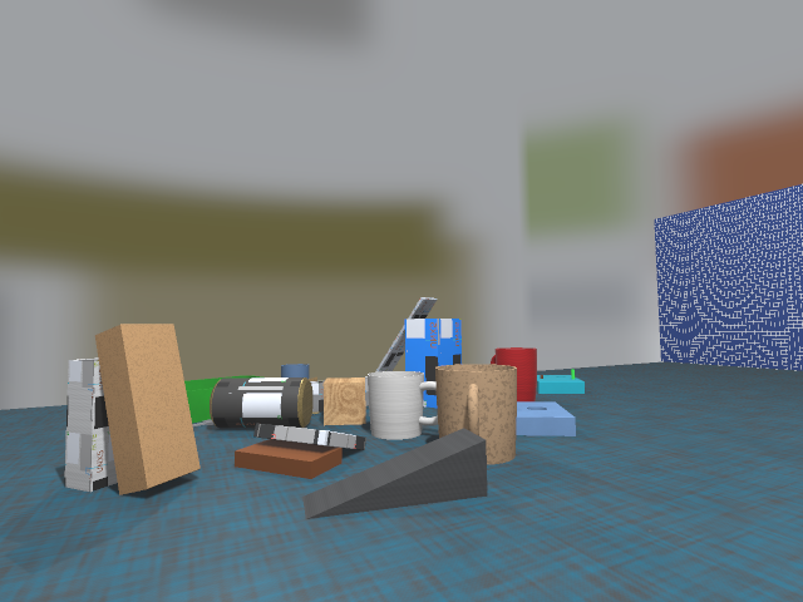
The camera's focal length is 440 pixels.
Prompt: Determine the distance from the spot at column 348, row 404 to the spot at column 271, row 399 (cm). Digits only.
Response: 10.3

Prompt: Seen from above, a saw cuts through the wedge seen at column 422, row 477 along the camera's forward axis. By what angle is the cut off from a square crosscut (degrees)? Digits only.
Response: 15

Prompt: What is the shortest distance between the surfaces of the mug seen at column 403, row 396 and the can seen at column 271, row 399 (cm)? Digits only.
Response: 8.7

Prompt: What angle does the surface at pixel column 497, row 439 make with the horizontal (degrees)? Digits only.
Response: 87

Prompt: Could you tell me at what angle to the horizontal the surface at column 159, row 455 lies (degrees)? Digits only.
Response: 75

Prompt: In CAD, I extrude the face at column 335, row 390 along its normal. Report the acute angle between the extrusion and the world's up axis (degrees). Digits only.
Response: 90

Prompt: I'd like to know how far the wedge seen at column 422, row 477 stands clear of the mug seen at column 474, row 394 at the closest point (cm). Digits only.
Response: 0.7

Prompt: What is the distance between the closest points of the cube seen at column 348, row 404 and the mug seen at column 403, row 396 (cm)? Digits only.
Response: 3.5

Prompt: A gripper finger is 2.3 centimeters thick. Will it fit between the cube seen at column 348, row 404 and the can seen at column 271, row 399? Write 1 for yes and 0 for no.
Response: 0

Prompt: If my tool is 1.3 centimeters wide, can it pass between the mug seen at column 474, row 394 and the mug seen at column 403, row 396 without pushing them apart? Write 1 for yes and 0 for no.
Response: 1

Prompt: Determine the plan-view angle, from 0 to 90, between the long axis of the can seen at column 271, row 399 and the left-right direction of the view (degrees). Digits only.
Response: 3

